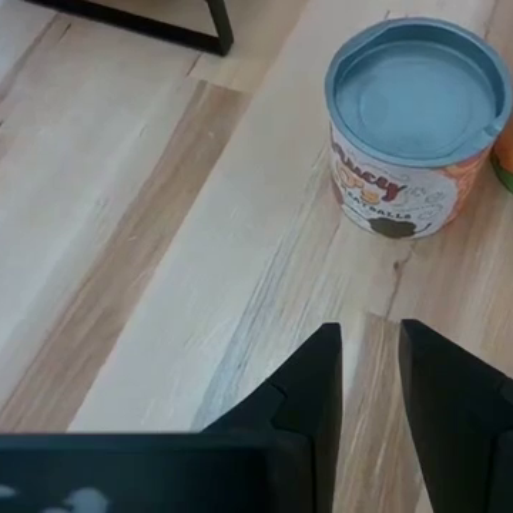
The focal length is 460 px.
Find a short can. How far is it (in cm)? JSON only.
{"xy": [418, 86], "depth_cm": 16.9}
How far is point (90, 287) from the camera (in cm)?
19.8
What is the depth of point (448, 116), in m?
0.163
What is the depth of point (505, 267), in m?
0.194
